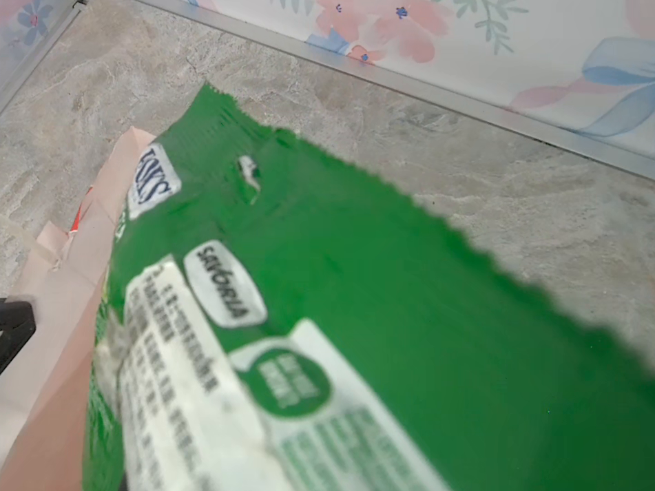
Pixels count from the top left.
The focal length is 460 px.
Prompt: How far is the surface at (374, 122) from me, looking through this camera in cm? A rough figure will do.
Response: Depth: 56 cm.

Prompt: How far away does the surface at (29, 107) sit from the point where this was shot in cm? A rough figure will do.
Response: Estimated at 50 cm.

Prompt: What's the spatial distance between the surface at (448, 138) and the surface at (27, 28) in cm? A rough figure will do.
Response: Best guess: 57 cm.

